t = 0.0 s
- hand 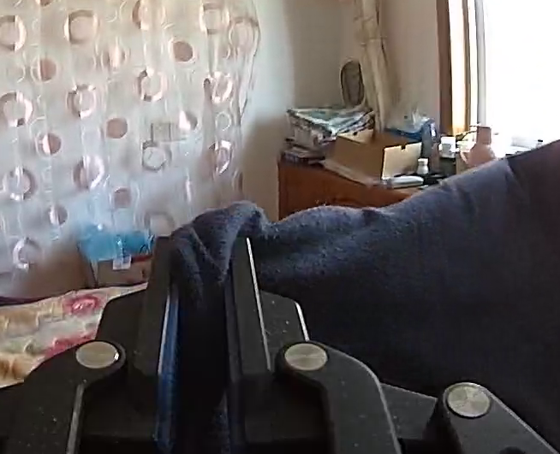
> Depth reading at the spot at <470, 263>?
0.18 meters
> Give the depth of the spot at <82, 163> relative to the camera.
2.18 meters
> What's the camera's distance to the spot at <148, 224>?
2.40 meters
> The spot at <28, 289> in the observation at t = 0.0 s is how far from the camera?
2.16 meters
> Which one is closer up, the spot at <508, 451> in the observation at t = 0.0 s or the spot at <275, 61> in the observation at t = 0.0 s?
the spot at <508, 451> in the observation at t = 0.0 s
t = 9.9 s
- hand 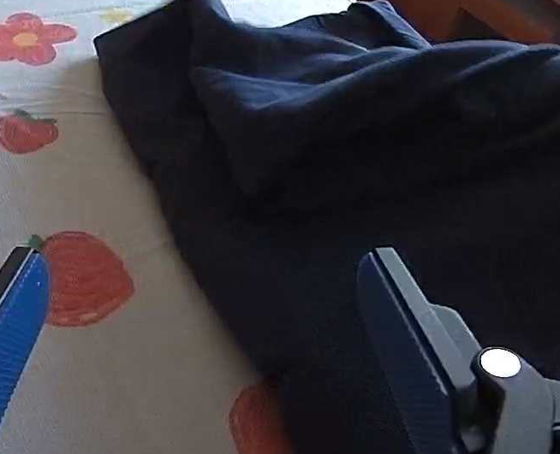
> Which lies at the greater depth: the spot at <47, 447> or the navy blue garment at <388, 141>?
the navy blue garment at <388, 141>
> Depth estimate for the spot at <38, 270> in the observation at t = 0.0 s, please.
2.17 meters
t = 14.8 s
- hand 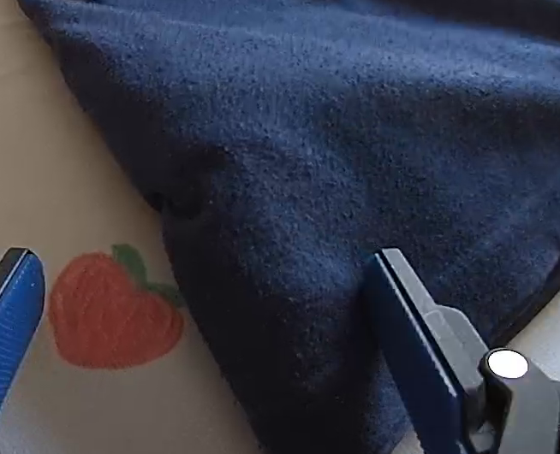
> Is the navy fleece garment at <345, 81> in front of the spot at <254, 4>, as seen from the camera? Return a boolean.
true
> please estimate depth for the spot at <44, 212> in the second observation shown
0.22 meters
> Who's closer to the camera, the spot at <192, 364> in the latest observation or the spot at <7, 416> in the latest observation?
the spot at <7, 416> in the latest observation
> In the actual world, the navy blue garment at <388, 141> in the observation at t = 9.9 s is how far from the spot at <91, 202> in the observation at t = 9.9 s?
0.14 meters
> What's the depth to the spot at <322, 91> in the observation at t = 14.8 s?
0.15 meters
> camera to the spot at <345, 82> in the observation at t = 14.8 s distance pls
0.16 meters
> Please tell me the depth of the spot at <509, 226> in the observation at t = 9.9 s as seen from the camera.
0.22 meters
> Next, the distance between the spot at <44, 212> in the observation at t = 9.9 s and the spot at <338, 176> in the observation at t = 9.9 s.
0.13 meters
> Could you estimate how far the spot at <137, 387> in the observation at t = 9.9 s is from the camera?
0.18 meters
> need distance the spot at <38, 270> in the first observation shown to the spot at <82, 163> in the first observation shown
0.52 meters
